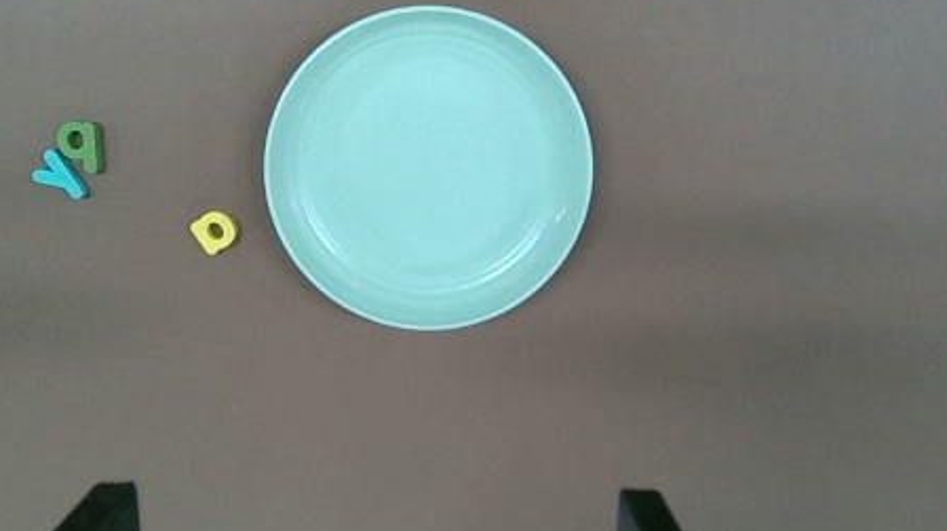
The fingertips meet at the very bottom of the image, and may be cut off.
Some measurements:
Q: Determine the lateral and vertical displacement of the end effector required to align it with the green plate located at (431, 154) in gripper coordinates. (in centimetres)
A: 0.9 cm to the right, 5.3 cm up
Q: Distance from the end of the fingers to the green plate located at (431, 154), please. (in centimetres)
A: 36.0 cm
